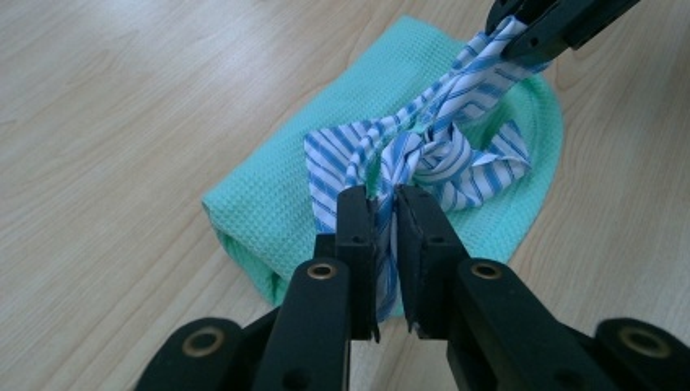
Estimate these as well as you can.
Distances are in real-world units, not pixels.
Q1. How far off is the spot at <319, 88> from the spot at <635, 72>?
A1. 7.2 inches

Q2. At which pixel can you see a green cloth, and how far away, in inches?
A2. <277, 212>, 5.6 inches

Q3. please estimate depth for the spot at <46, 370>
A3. 5.9 inches

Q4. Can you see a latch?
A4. Nope

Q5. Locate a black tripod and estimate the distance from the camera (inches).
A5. This photo doesn't show any black tripod.

